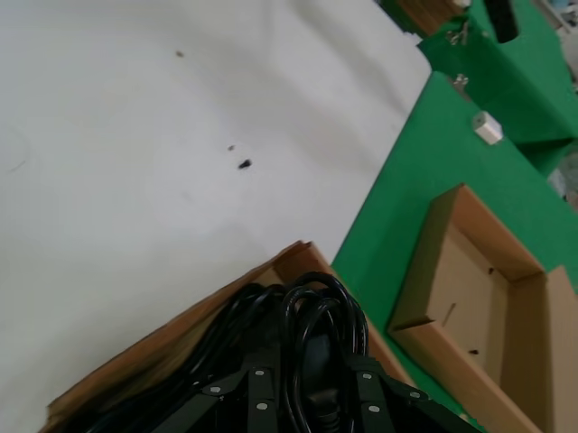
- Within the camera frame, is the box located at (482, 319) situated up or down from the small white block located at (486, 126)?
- down
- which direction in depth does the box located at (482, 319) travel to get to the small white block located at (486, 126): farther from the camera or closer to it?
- farther
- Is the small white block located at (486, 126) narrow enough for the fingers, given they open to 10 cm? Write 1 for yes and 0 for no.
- 1
